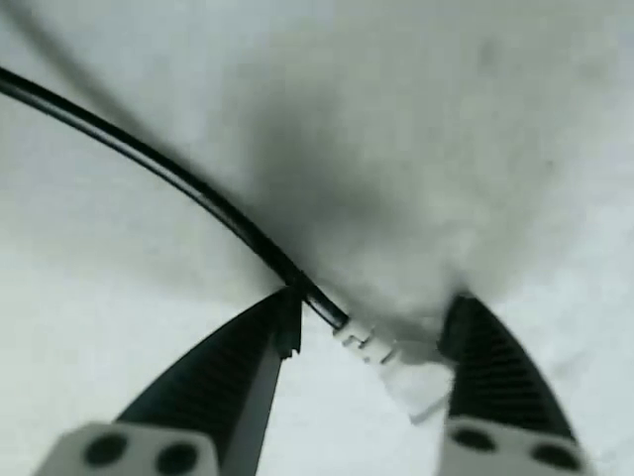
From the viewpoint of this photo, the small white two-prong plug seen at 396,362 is 5.0 inches away.
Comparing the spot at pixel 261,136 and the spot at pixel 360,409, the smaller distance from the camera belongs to the spot at pixel 261,136.
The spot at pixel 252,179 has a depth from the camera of 4.2 inches.
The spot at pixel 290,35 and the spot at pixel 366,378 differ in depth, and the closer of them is the spot at pixel 290,35.
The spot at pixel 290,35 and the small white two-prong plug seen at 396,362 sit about 3.5 inches from each other.
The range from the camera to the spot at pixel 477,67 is 3.7 inches.
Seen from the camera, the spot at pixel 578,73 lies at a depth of 3.7 inches.
